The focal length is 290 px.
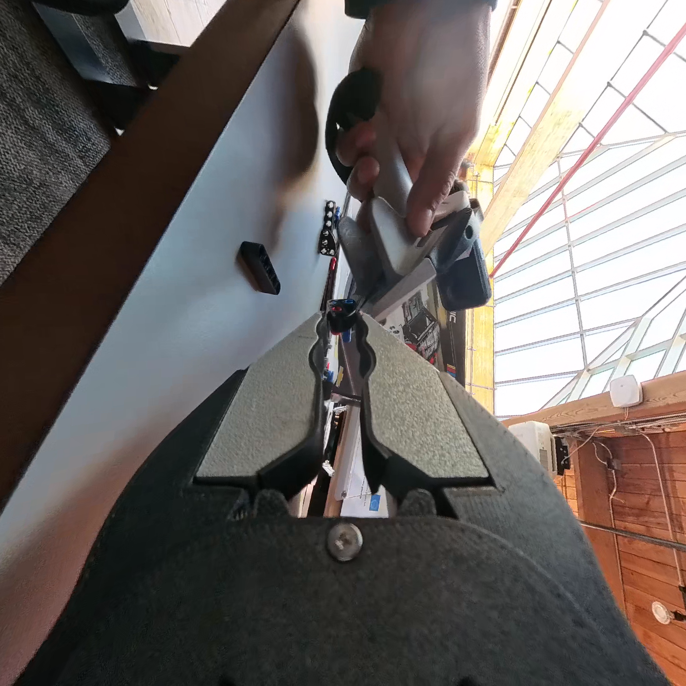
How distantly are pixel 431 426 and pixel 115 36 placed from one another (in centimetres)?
115.5

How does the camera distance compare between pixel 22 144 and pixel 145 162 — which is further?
pixel 22 144

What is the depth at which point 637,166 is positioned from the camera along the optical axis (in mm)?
4781

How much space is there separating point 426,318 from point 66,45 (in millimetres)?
953

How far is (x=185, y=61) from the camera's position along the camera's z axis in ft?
0.336

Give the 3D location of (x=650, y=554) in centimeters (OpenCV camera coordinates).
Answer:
(262.3, 180.5, 245.8)

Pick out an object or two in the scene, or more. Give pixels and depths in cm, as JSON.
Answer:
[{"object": "loose black beam", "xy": [259, 267], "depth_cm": 12.9}, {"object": "small black connector", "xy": [339, 318], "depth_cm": 14.0}]

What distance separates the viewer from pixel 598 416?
8.506 feet

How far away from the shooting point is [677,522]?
2279 millimetres

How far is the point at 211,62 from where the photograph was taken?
10.4cm

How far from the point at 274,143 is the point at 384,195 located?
0.088 m

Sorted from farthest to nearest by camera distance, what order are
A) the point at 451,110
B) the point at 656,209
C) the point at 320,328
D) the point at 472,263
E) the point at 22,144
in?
the point at 656,209 → the point at 22,144 → the point at 472,263 → the point at 451,110 → the point at 320,328

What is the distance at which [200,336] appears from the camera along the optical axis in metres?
0.104

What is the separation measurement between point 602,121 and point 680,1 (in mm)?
1327

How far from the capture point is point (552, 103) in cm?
421.4

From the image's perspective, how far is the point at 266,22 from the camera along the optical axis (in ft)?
0.388

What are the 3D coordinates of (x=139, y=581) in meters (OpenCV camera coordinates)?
(-0.034, 0.040, 0.048)
